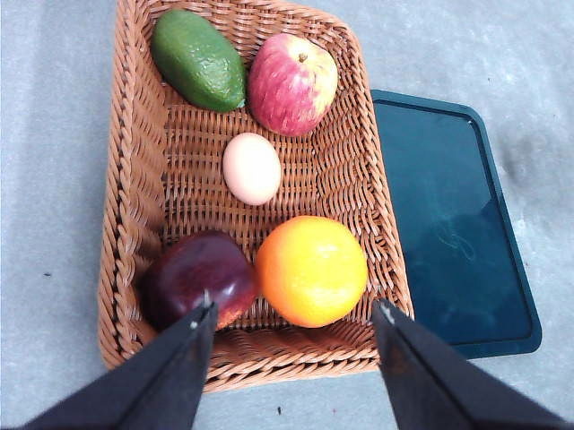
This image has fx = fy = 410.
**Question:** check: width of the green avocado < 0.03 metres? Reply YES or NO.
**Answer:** NO.

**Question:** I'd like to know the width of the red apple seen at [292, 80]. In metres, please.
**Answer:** 0.067

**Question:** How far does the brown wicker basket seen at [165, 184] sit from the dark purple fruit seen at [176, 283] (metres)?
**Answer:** 0.104

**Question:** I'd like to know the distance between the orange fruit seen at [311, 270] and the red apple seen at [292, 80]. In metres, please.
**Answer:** 0.141

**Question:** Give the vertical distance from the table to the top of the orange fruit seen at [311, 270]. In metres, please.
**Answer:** 0.075

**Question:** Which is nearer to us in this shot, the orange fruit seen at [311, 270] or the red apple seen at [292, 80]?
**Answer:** orange fruit

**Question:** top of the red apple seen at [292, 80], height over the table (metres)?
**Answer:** 0.082

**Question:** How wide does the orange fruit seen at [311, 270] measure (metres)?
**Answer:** 0.072

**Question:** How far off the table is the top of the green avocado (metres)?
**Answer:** 0.067

